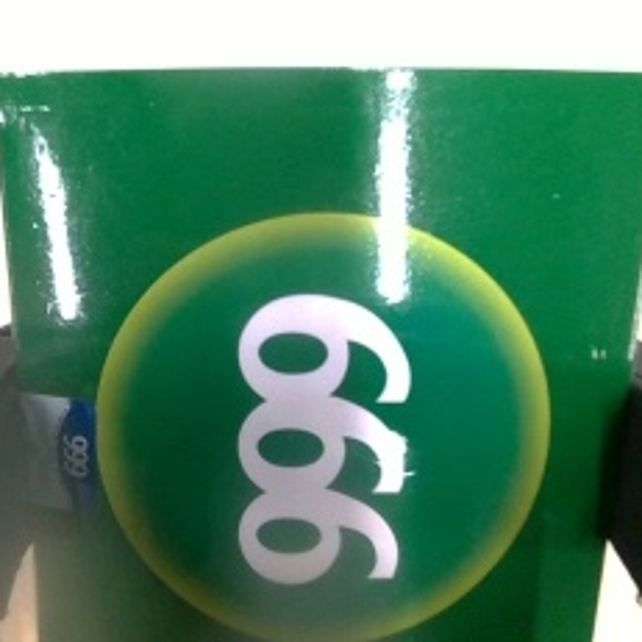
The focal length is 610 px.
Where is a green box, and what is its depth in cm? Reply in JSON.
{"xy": [323, 254], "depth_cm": 6.9}
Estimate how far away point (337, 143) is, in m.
0.067
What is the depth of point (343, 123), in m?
0.066
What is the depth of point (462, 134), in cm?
6.6
